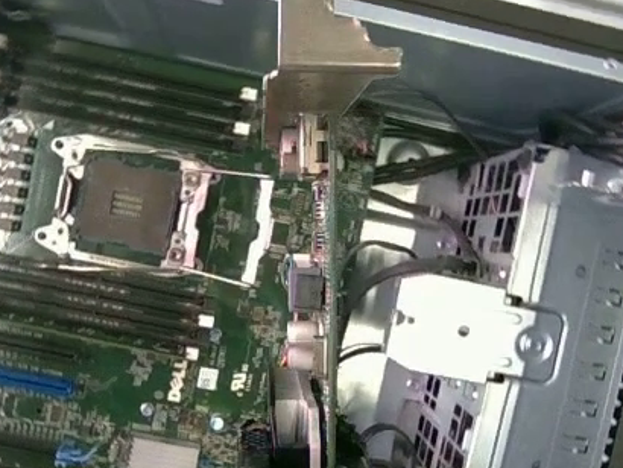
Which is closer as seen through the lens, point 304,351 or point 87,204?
point 304,351

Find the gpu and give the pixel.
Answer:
(307, 283)

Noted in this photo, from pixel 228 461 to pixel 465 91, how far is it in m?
0.254

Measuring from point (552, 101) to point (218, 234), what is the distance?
0.195 metres

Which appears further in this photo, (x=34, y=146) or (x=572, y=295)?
(x=34, y=146)

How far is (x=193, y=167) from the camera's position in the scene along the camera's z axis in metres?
0.360

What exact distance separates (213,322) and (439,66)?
184 mm

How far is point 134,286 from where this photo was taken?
0.356 meters

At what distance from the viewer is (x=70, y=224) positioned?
1.157 feet

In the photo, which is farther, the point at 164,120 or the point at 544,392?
the point at 164,120

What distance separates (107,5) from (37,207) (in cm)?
13.0

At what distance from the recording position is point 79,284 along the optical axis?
13.89 inches

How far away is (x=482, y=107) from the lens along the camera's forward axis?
331 millimetres

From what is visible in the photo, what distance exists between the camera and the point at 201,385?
0.361m

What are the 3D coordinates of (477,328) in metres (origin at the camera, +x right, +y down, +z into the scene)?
(0.081, 0.047, 0.297)

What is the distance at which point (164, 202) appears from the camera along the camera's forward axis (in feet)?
1.173

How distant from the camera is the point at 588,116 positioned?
0.997 ft

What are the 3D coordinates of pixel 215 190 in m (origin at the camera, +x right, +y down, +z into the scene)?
(-0.059, -0.026, 0.362)
